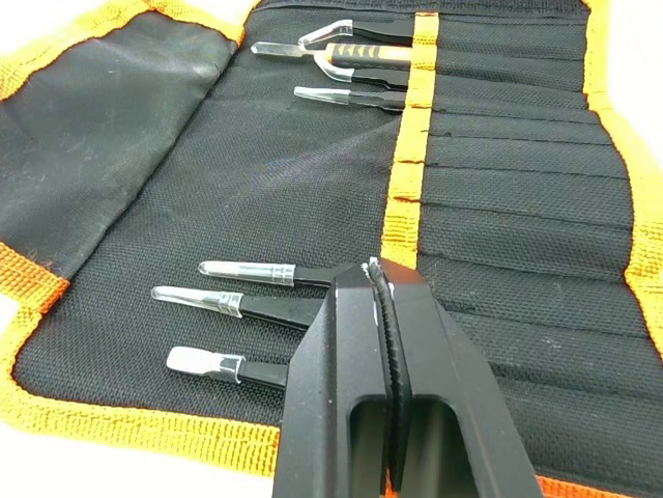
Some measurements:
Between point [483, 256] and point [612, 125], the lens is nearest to point [483, 256].
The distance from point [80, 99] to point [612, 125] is 204 mm.
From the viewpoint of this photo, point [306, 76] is 179 mm away.
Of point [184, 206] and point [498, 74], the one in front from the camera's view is point [184, 206].
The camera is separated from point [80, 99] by 163 mm.
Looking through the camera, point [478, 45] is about 180 mm away.
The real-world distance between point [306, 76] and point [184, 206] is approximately 84 mm.
